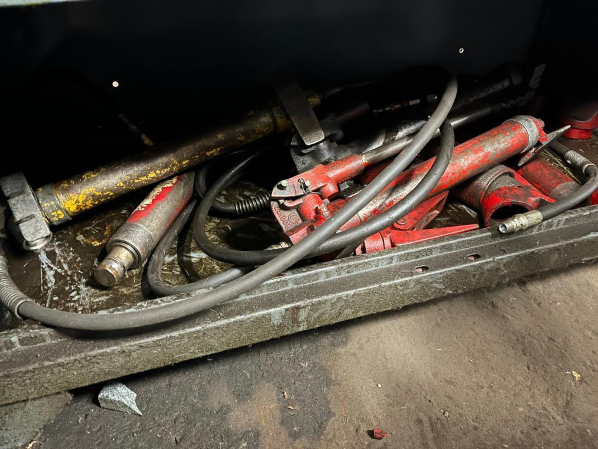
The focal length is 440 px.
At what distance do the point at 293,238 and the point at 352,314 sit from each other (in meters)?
0.22

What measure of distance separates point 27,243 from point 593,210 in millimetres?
1309

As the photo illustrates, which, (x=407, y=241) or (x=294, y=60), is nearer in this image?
(x=407, y=241)

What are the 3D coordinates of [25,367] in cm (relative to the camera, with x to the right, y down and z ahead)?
(-49, 25, 78)

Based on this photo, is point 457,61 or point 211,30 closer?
point 211,30

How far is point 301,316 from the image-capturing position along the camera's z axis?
0.92 meters

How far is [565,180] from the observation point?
117 cm

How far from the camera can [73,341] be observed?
0.81m

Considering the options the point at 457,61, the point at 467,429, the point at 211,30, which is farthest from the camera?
the point at 457,61

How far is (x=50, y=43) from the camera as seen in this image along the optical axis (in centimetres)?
111

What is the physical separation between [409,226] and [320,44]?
0.64 m

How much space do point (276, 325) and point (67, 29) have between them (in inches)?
35.0

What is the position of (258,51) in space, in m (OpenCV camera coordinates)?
(-0.12, -0.50, 1.29)

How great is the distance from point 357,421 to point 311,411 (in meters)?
0.11

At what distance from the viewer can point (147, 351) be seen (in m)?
0.85

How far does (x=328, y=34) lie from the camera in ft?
4.27

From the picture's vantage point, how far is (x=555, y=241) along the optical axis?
3.39 feet

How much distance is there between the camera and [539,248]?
1016mm

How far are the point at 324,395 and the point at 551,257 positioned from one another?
0.63 m

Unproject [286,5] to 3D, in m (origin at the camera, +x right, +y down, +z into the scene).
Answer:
(-0.03, -0.61, 1.22)

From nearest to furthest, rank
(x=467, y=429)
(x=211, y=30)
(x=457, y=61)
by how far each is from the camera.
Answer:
(x=467, y=429) → (x=211, y=30) → (x=457, y=61)

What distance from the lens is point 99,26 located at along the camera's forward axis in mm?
1122

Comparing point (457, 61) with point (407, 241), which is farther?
point (457, 61)
